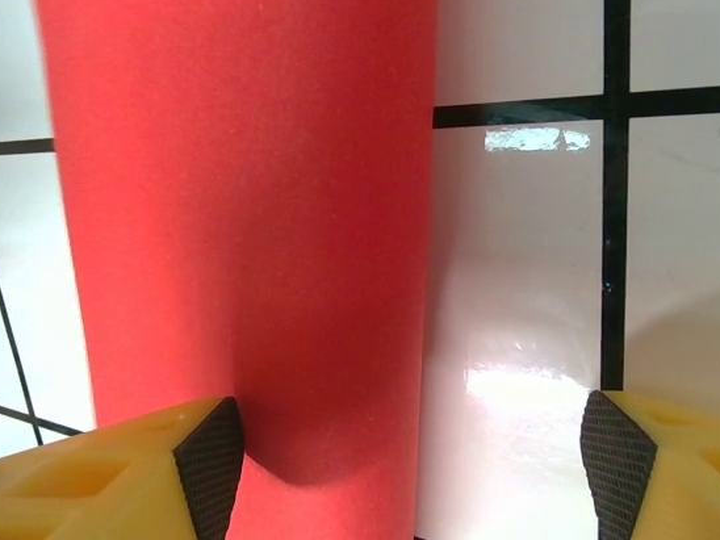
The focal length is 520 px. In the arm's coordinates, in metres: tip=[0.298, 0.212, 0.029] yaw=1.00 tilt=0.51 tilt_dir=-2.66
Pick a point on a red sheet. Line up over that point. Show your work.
Red sheet: at (241, 54)
Going straight down, the gripper lands at: (430, 399)
Gap right in the picture ≈ -0.022 m
Gap up in the picture ≈ 0.063 m
Picture right, in the arm's axes = (cos(yaw), sin(yaw)) = (cos(1.00), sin(1.00)) = (0.540, 0.841)
Picture up, in the arm's axes = (-sin(yaw), cos(yaw)) = (-0.841, 0.540)
Move = gap right × picture right + gap up × picture up = -0.022 × (0.540, 0.841) + 0.063 × (-0.841, 0.540) = (-0.065, 0.016) m
Goal = tip + move = (0.298, 0.212) + (-0.065, 0.016) = (0.233, 0.228) m
Distance to move = √((-0.065)² + 0.016²) = 0.067 m
Already lined up (within 0.02 m)? 0.067 ≥ 0.02, so no
